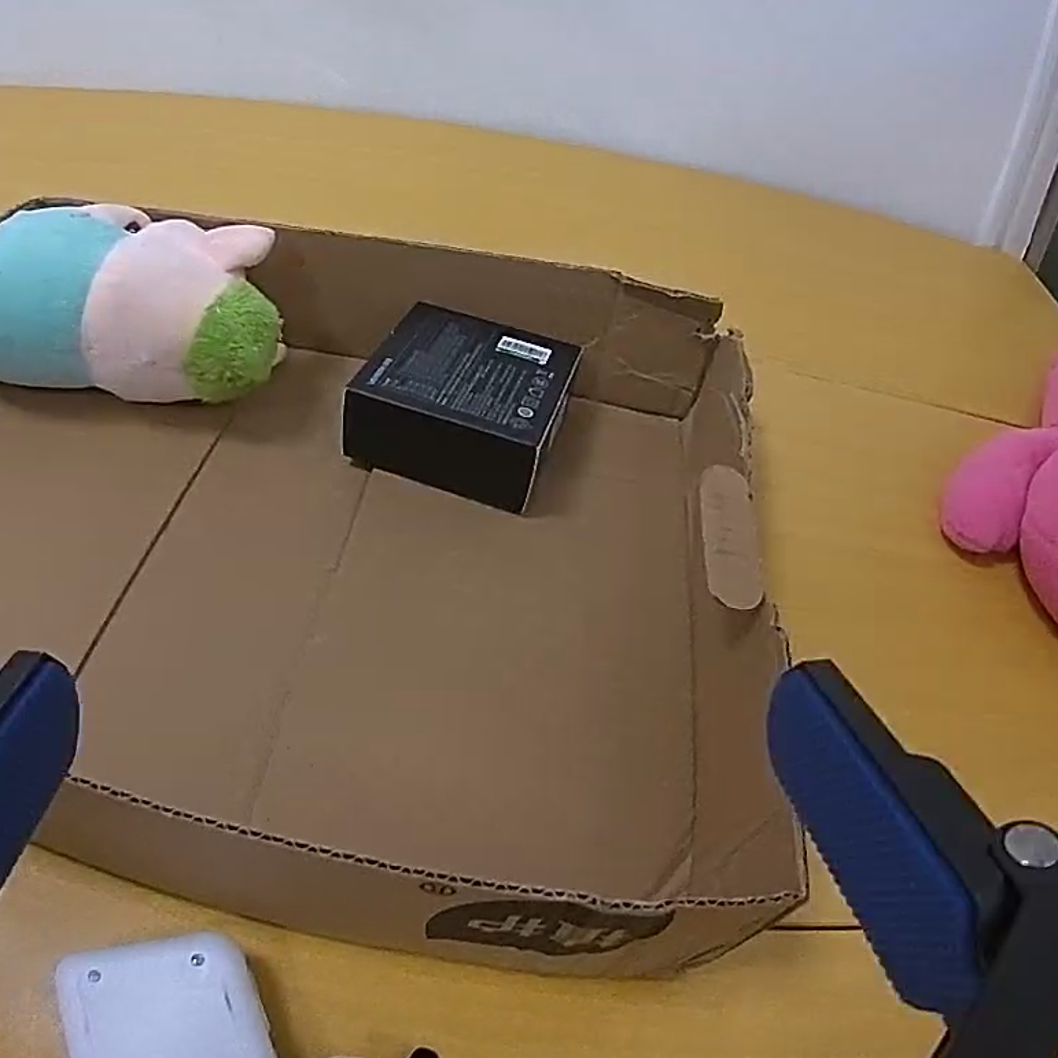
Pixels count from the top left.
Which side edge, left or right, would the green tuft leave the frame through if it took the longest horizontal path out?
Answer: right
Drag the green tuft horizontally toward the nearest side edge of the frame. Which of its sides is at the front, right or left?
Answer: left
